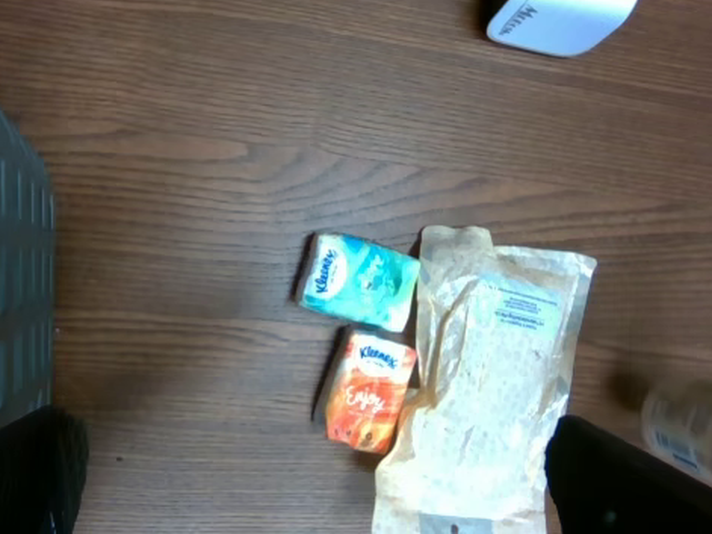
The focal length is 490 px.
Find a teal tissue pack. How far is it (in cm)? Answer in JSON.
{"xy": [359, 280], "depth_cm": 32.8}
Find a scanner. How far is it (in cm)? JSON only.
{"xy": [558, 12], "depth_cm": 33.5}
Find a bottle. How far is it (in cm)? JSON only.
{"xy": [696, 433], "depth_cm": 33.1}
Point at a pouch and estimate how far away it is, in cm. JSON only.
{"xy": [490, 384], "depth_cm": 33.9}
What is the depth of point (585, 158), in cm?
39.6
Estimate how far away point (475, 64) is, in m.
0.377
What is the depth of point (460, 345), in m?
0.331
